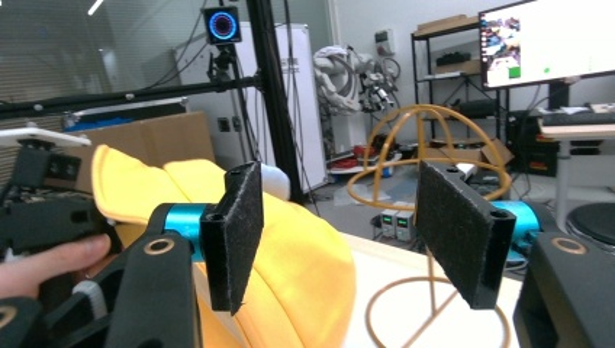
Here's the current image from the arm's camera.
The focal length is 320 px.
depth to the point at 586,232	90 cm
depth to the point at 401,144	332 cm
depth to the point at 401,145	325 cm
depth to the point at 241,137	218 cm
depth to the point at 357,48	353 cm
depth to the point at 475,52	278 cm
